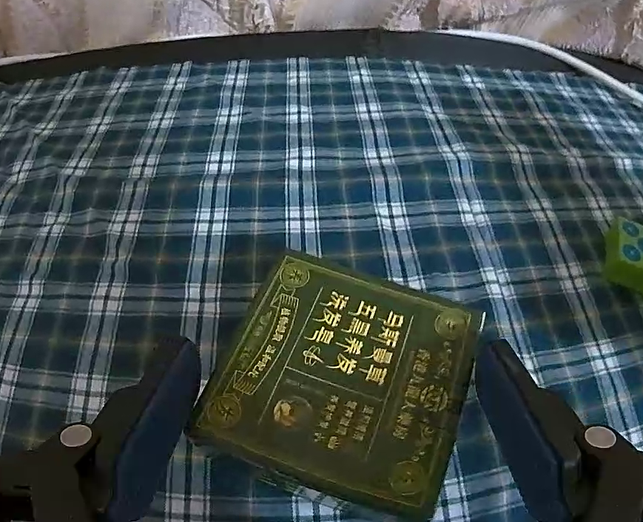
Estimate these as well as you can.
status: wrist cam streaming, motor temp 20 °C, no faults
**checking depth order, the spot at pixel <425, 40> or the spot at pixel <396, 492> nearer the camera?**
spot at pixel <396, 492>

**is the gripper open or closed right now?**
The gripper is open.

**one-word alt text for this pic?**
Gripper

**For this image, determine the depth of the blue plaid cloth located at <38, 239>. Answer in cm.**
17.8

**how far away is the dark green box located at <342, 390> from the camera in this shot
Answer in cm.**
11.2

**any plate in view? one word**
No

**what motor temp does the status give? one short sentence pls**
The motor temp is 20 °C.

